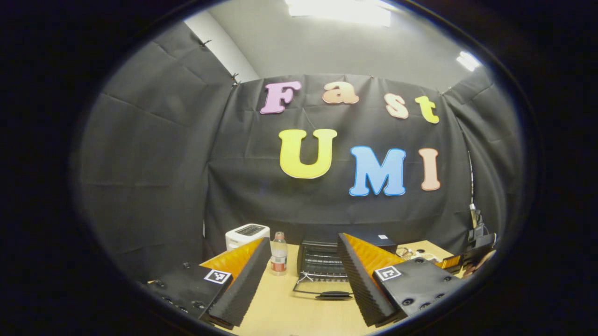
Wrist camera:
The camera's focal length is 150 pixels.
**Find the difference in distance from the camera, the point at column 351, row 68 versus the point at column 413, row 113. Measure in centimetres. No need to be exact. Answer in JSON.**
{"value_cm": 83}

**camera to the point at column 362, row 145 distance pls
Measure in centimetres. No need to be exact. Answer in JSON.**
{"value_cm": 84}

**Looking at this photo, what's the depth of the point at column 379, row 161 in centimetres? No need to be exact. Answer in JSON.**
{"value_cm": 81}

**What's the z-distance of the point at column 228, row 168 from the camera in centimetres? No need to be exact. Answer in JSON.**
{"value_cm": 93}

**How far apart, point to point, are the point at column 329, row 85 and the point at column 362, row 145 in centimetres? No need to be exact. Answer in JSON.**
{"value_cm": 61}

**For this image, determine the depth of the point at column 329, row 85. Measure in centimetres. No need to be exact. Answer in JSON.**
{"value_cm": 96}

